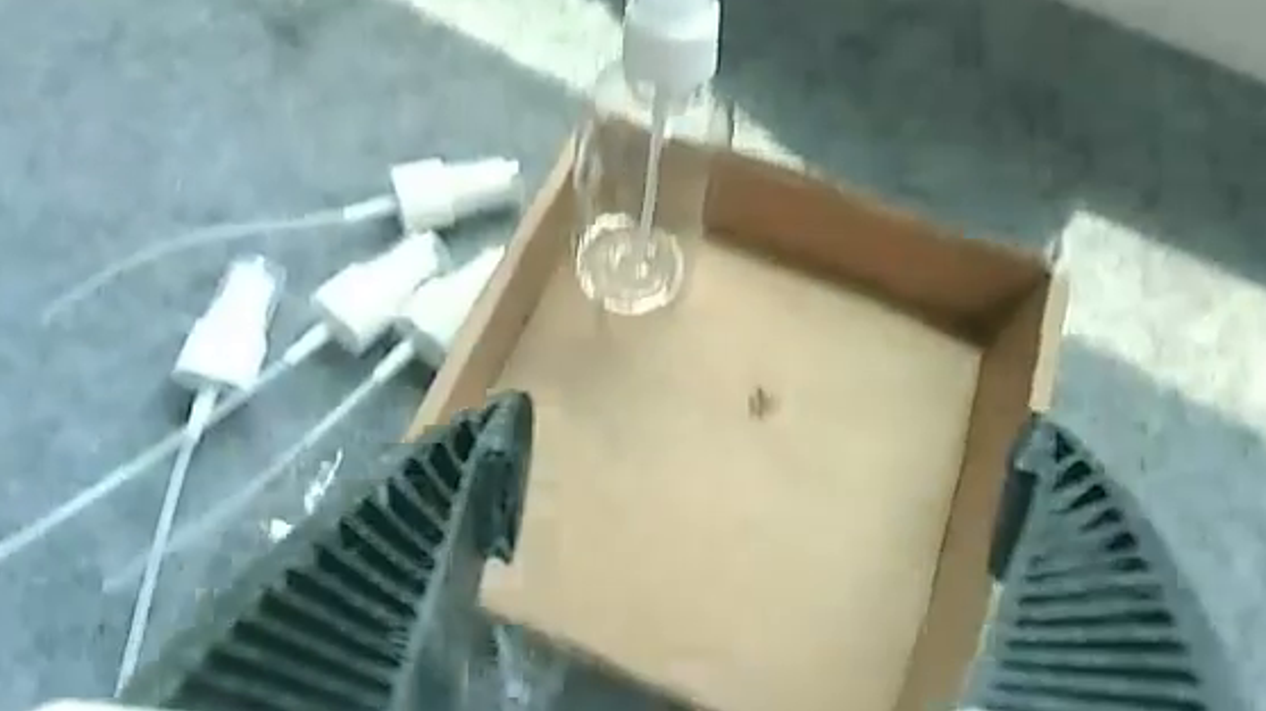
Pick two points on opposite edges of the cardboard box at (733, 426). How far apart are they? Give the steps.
True size ~ 15.1 cm
Edges: (643, 684), (819, 182)
Apparent size = sqrt((819 - 643)**2 + (684 - 182)**2) = 532 px
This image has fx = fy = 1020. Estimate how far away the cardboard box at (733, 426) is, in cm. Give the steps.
Distance from the camera = focal length * true size / apparent size = 1020 * 15.1 / 532 = 29.0 cm
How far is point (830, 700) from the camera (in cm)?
27.1
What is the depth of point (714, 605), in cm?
28.2
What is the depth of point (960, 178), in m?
0.368
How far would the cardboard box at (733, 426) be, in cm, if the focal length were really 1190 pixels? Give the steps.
Distance from the camera = focal length * true size / apparent size = 1190 * 15.1 / 532 = 33.8 cm
